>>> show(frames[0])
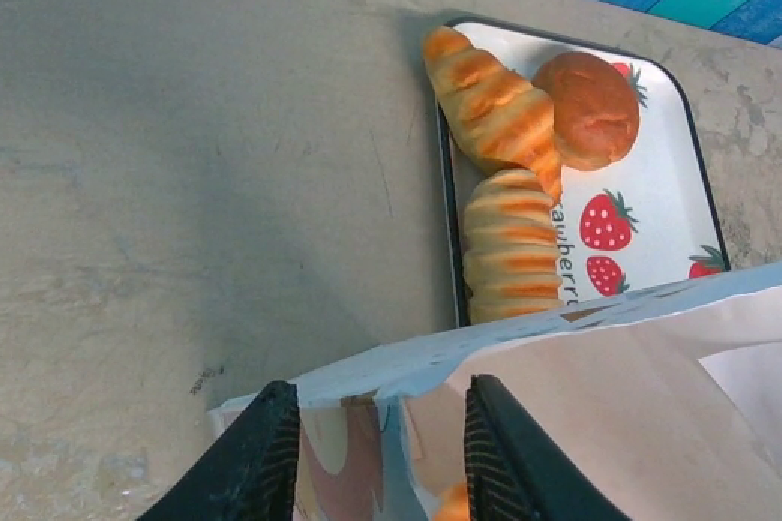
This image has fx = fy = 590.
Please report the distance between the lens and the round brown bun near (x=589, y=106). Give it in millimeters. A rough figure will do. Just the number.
436

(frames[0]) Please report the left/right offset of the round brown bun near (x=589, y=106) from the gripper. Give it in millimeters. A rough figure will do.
155 right

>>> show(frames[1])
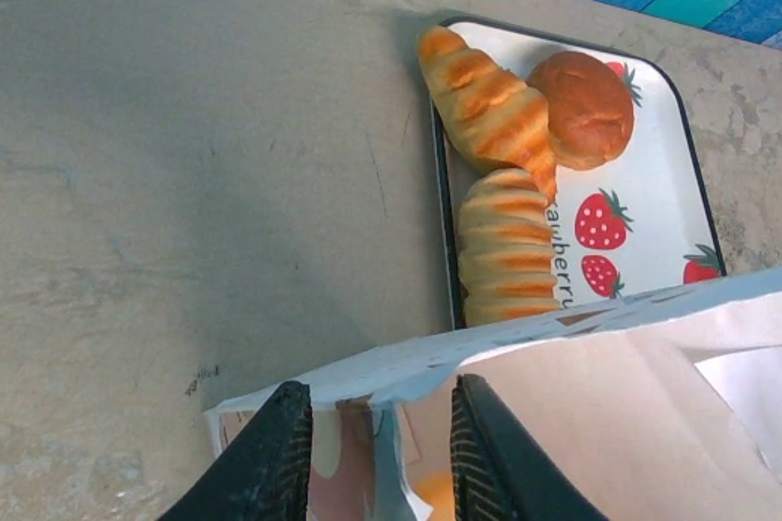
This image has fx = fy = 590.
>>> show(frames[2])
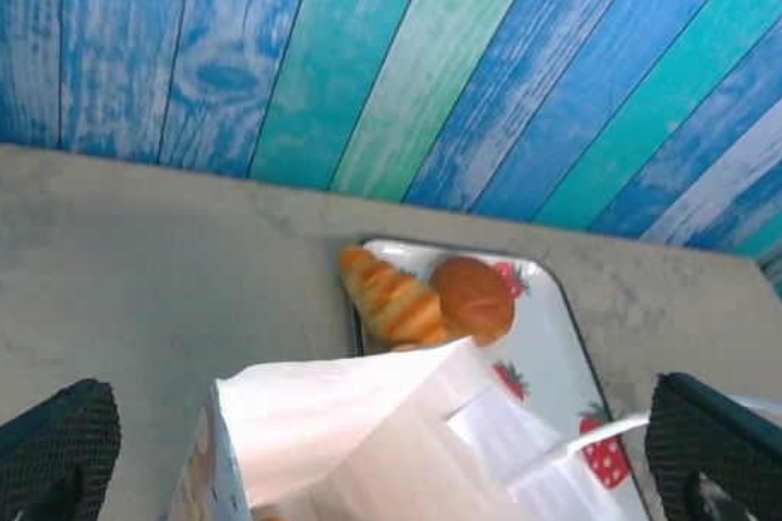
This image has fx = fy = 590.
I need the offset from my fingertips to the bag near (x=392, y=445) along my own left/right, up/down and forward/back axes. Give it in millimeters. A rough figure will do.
7 right / 199 down / 163 forward

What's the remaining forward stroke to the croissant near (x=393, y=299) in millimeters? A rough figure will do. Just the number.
366

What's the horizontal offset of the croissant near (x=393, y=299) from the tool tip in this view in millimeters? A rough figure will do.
12 right

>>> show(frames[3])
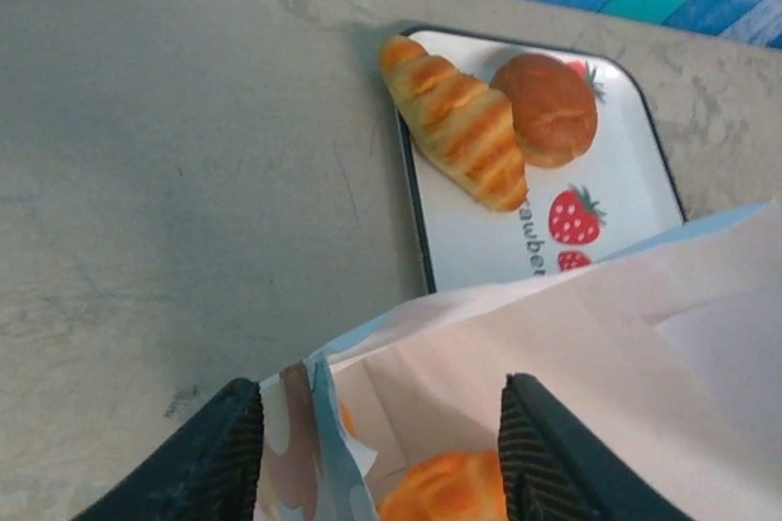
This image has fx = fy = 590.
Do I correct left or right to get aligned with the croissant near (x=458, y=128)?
right

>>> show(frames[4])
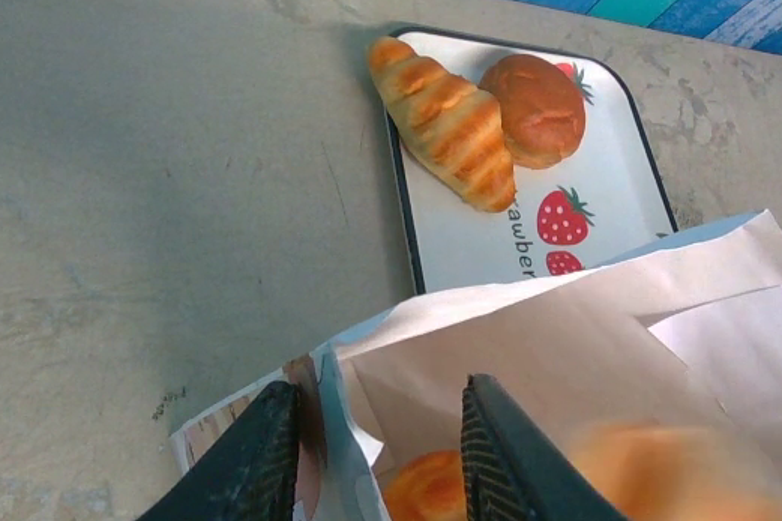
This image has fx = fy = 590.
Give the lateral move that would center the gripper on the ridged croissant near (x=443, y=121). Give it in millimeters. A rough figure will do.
42 right

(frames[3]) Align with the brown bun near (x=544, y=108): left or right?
right

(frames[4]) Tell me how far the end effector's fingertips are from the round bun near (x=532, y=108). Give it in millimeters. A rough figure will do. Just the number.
384

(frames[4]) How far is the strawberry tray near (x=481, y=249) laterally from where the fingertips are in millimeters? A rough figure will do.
73 right

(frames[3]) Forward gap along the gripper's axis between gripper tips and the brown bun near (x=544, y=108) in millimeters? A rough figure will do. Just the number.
358

